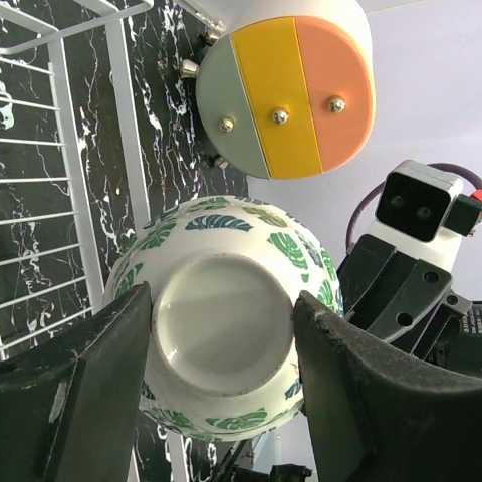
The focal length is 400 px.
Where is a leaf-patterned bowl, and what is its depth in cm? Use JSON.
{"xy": [226, 263], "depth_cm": 14.8}
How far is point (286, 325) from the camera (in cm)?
14.6
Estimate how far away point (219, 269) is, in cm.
14.8
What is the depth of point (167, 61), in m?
0.526
